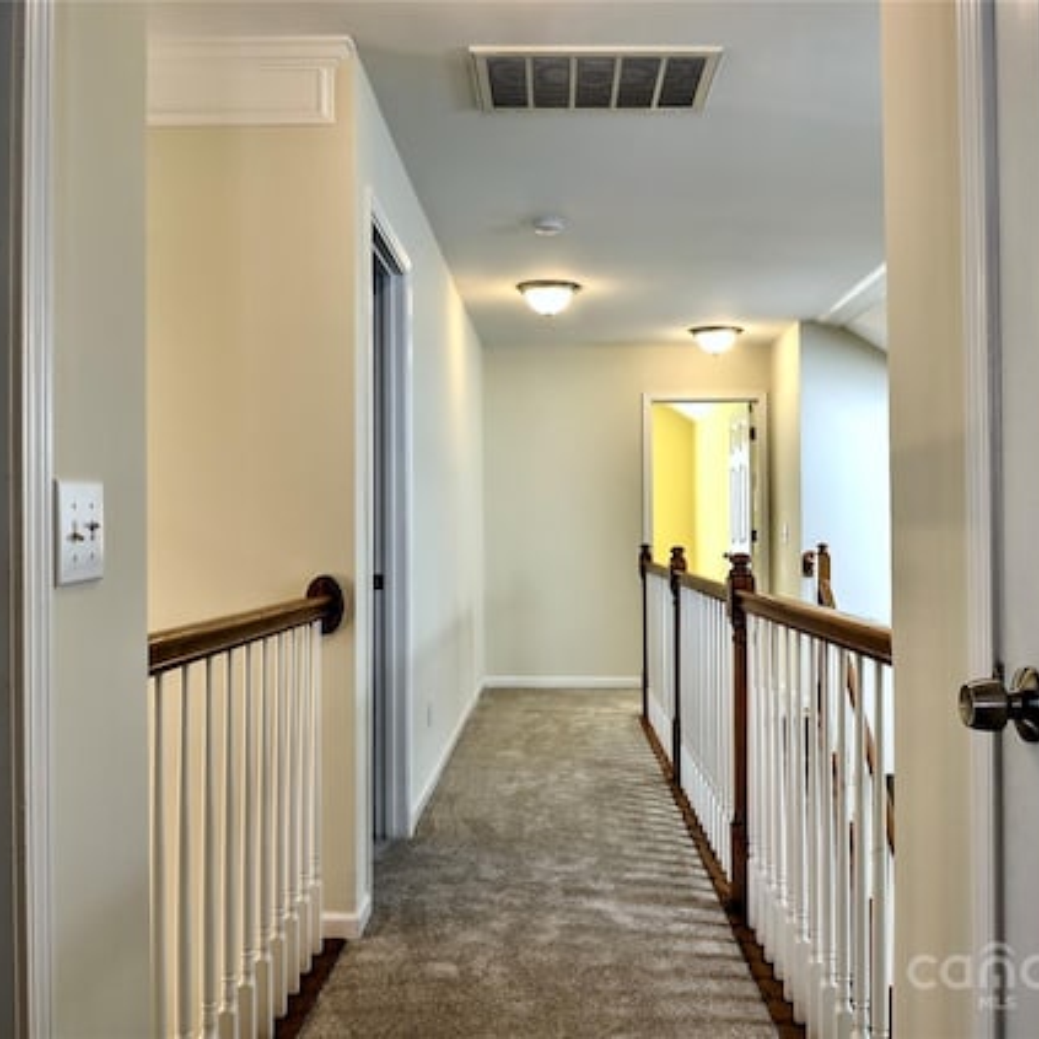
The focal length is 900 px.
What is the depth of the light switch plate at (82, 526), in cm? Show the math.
Edge pixels: (80, 480), (79, 583)
Actual size ≈ 11.8 cm
Size in the image = √((80 − 79)² + (583 − 480)²) = 103 px
Distance from the camera = focal length × actual size ÷ size in the image = 900 × 11.8 ÷ 103 = 103.1 cm
